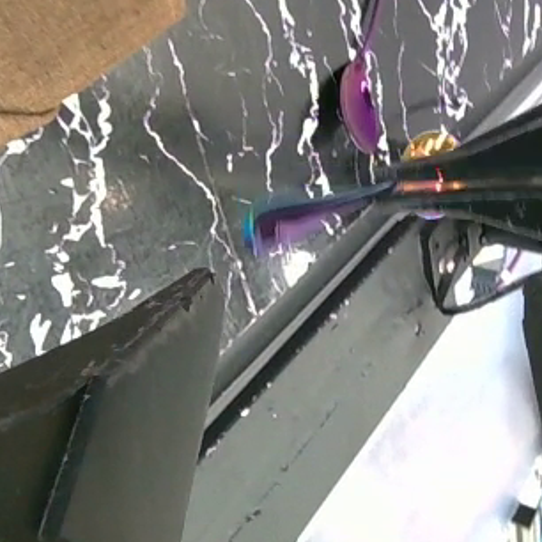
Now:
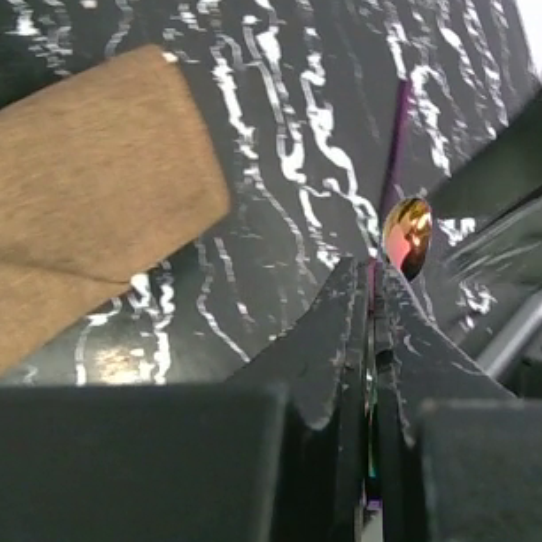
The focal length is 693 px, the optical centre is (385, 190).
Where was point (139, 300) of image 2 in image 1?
[69, 120]
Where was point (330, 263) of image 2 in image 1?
[302, 68]
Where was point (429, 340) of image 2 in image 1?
on the gripper
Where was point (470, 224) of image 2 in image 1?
[461, 20]
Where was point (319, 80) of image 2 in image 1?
out of view
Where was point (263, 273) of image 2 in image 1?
[222, 82]
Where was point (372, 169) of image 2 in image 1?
out of view
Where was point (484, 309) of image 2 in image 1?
[459, 115]
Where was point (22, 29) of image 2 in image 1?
out of view
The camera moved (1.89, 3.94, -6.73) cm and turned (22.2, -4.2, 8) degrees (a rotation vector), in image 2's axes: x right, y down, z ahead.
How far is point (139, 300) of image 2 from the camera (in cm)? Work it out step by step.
In image 1: (69, 120)
Lens distortion: small
Corrected for the turn = (69, 120) rotated by (-22.2, 4.2, -8) degrees = (128, 435)
Disparity in y = 435 - 300 = 135 px
Pixels from centre = 435 - 190 = 245 px
Depth = (focal length · move down - pixels from centre · move ahead) / disparity = (693 · 3.94 - 245 · (-6.73)) / 135 = (2730.42 - (-1648.85)) / 135 = 4379.27 / 135 = 32.4 cm
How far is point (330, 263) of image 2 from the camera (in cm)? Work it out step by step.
In image 1: (302, 68)
Lens distortion: small
Corrected for the turn = (302, 68) rotated by (-22.2, 4.2, -8) degrees = (356, 349)
Disparity in y = 349 - 263 = 86 px
Pixels from centre = 349 - 190 = 159 px
Depth = (focal length · move down - pixels from centre · move ahead) / disparity = (693 · 3.94 - 159 · (-6.73)) / 86 = (2730.42 - (-1070.07)) / 86 = 3800.49 / 86 = 44.2 cm
